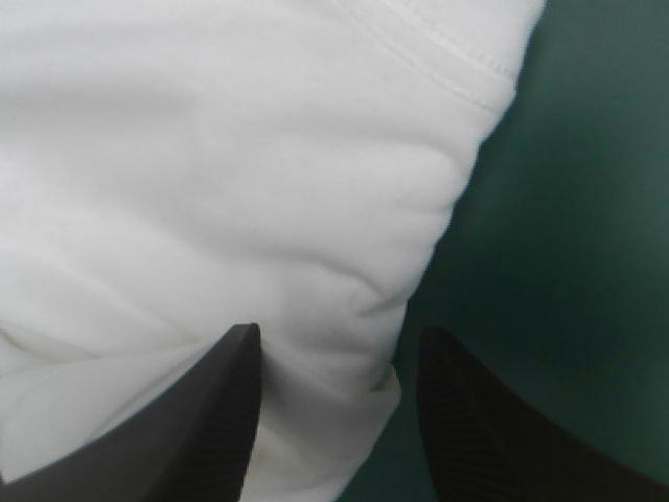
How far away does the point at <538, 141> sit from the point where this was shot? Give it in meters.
Roughly 0.130 m from the viewpoint.
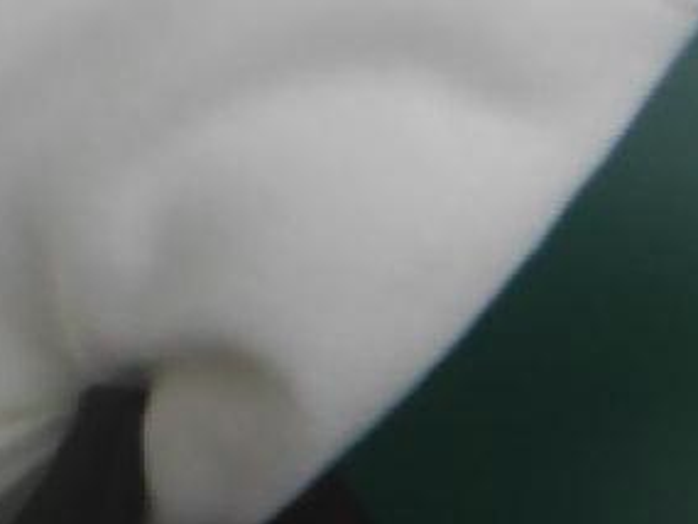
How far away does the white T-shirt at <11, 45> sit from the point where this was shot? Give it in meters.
Roughly 0.113 m from the viewpoint.
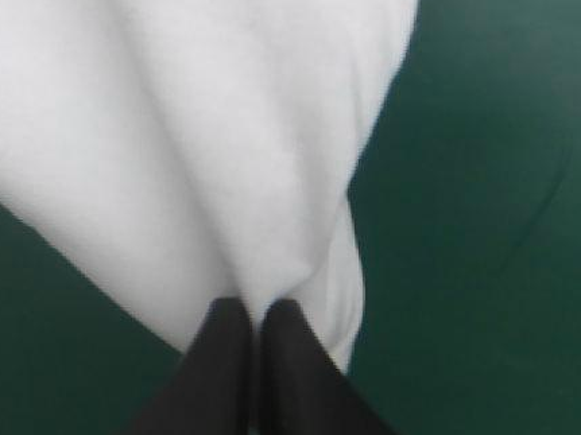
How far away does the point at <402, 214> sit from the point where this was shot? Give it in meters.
Roughly 0.175 m from the viewpoint.
